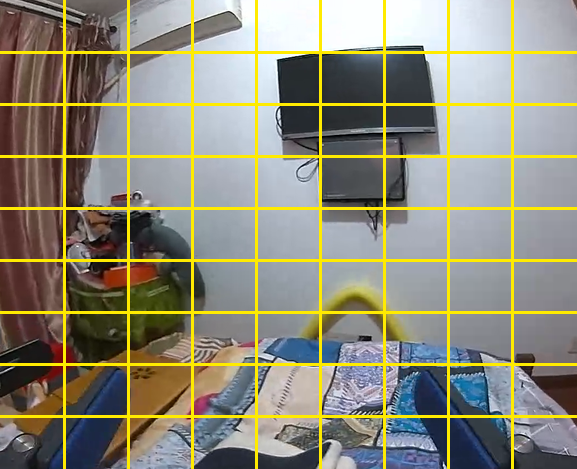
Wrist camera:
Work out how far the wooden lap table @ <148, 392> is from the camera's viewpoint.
That's 0.79 metres.

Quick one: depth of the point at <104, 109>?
Maybe 2.07 metres.

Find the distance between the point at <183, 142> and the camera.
It's about 1.87 metres away.

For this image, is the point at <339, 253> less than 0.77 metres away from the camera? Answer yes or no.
no

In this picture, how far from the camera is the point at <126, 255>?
Roughly 1.62 metres from the viewpoint.

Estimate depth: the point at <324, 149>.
Roughly 1.55 metres.

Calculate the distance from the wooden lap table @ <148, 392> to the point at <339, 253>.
Around 1.11 metres, point to point.

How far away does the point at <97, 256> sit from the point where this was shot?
Somewhere near 1.67 metres.

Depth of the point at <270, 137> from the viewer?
Estimated at 1.71 metres.

